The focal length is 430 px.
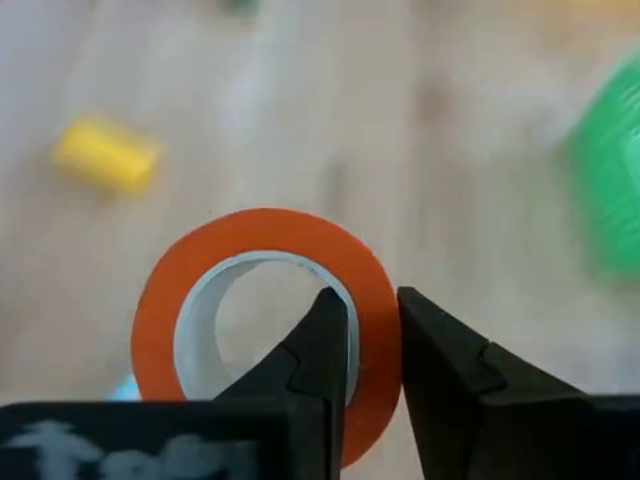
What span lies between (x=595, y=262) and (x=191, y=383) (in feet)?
0.737

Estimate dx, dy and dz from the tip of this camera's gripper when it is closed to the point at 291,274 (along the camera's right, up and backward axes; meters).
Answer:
(-0.028, 0.002, -0.096)

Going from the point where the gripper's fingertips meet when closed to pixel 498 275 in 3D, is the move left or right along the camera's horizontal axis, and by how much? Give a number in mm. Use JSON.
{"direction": "right", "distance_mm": 78}

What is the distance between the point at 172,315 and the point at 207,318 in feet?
0.047

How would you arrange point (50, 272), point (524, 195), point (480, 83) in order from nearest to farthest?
point (50, 272) → point (524, 195) → point (480, 83)

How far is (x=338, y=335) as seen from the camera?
0.081 meters

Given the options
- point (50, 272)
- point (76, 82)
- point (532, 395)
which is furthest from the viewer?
point (76, 82)

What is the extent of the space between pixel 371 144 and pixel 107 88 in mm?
139

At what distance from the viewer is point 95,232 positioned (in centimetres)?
19.6

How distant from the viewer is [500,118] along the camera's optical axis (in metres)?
0.262

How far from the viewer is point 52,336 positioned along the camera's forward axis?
0.585ft

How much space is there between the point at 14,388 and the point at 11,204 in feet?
0.257

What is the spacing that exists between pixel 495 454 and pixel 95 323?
0.561ft

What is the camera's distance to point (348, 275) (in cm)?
9.7

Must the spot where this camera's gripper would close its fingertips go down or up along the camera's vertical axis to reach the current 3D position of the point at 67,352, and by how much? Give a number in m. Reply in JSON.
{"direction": "down", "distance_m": 0.027}

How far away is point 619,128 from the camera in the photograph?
0.661 feet

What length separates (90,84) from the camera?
0.726ft

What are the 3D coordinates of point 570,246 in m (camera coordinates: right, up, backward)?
(0.140, -0.003, -0.237)

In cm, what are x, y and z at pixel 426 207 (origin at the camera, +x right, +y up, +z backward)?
(5.7, 1.7, -23.0)

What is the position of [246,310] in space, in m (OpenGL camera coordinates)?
(-0.033, -0.031, -0.195)

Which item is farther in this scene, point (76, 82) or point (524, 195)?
point (524, 195)

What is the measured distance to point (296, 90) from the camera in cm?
24.3

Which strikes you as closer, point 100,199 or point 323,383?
point 323,383

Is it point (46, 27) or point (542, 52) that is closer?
point (46, 27)

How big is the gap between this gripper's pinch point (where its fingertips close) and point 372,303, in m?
0.014

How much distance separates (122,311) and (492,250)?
0.598ft

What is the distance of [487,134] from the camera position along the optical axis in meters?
0.256
